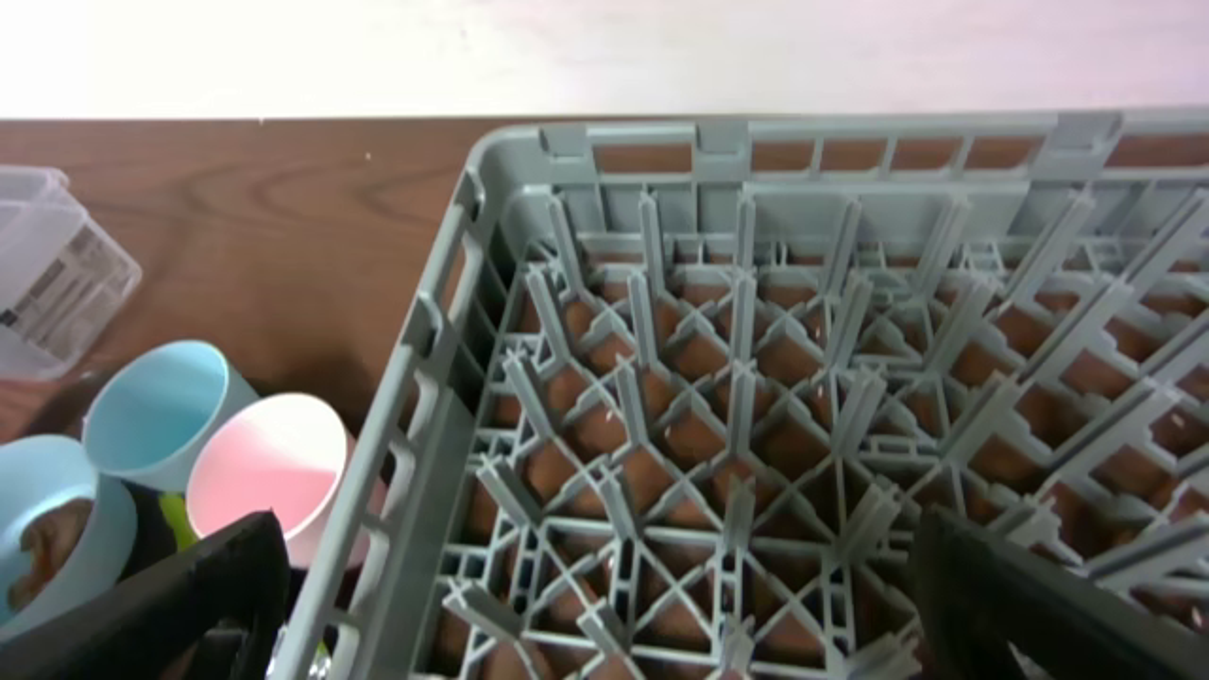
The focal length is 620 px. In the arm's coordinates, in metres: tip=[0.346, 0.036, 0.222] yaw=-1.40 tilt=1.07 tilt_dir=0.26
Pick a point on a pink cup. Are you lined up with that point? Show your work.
Pink cup: pixel (274, 454)
Spot straight below the gripper: below the image
Error right in the image ≈ -0.179 m
Error up in the image ≈ 0.097 m
Image right, in the arm's axes = (cos(yaw), sin(yaw)) = (cos(-1.40), sin(-1.40)) = (0.170, -0.985)
Image up, in the arm's axes = (-sin(yaw), cos(yaw)) = (0.985, 0.170)
Move = error right × image right + error up × image up = -0.179 × (0.170, -0.985) + 0.097 × (0.985, 0.170) = (0.065, 0.193) m
New position = tip + move = (0.346, 0.036) + (0.065, 0.193) = (0.411, 0.229) m
Length of the move = √(0.065² + 0.193²) = 0.204 m
Lined up (within 0.02 m)? 0.204 ≥ 0.02, so no
